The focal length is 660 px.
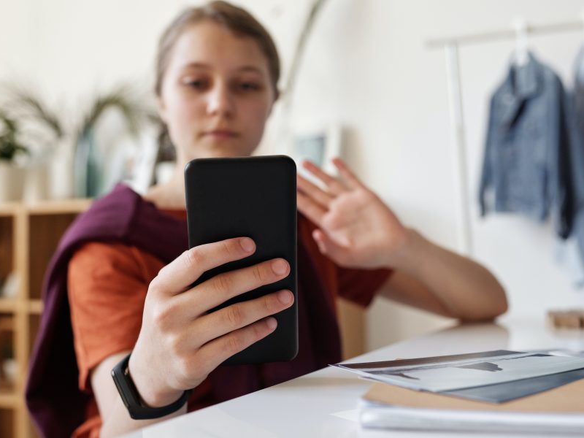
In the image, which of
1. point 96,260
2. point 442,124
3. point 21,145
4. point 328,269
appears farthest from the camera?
point 21,145

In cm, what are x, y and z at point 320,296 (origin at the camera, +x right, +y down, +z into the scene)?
(4, 11, 96)

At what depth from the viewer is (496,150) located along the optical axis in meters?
1.95

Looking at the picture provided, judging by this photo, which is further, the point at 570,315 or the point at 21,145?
the point at 21,145

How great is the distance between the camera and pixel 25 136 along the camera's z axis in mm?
2870

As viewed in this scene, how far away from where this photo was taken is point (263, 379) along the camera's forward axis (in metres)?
0.84

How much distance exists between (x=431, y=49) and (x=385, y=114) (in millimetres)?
268

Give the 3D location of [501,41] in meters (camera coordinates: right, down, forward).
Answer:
(0.68, -0.58, 2.13)

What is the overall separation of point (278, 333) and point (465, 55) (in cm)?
185

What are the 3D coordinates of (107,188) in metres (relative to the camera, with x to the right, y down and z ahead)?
(-0.73, -0.12, 2.61)

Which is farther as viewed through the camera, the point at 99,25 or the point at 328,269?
the point at 99,25

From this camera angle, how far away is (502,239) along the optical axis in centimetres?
215

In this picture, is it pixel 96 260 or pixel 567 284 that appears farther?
pixel 567 284

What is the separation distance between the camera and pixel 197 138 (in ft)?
3.33

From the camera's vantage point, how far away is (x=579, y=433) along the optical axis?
1.25 feet

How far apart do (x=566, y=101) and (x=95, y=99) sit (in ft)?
5.96

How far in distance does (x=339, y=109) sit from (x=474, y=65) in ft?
1.62

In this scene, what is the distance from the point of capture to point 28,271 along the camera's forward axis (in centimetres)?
235

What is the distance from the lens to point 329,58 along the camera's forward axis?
7.89ft

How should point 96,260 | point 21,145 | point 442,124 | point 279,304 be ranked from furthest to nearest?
point 21,145
point 442,124
point 96,260
point 279,304

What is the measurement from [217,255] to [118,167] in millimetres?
2176

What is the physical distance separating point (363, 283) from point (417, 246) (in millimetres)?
270

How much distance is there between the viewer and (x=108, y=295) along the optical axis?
0.83 m
